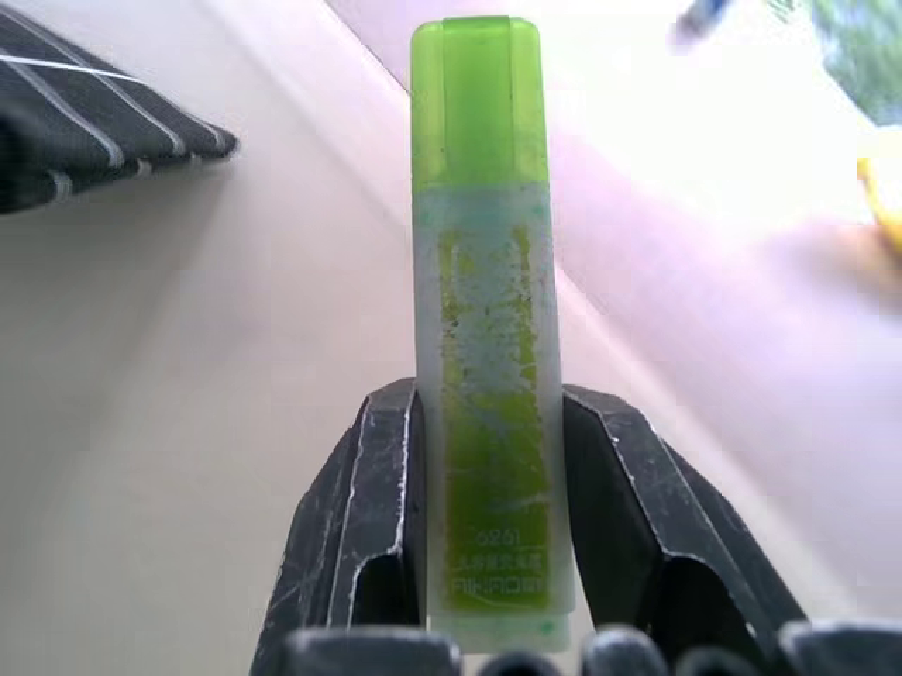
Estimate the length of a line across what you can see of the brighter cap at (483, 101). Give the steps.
Actual size ~ 2.2 cm
Endpoints: (411, 106), (541, 98)
Apparent size = sqrt((541 - 411)**2 + (106 - 98)**2) = 130 px
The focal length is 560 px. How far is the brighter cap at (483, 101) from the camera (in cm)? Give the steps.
Depth = focal length * actual size / apparent size = 560 * 2.2 / 130 = 9.5 cm
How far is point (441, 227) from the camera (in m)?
0.090
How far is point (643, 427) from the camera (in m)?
0.075
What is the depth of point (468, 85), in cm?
9.2
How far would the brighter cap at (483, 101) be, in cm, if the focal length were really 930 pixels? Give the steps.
Depth = focal length * actual size / apparent size = 930 * 2.2 / 130 = 15.7 cm
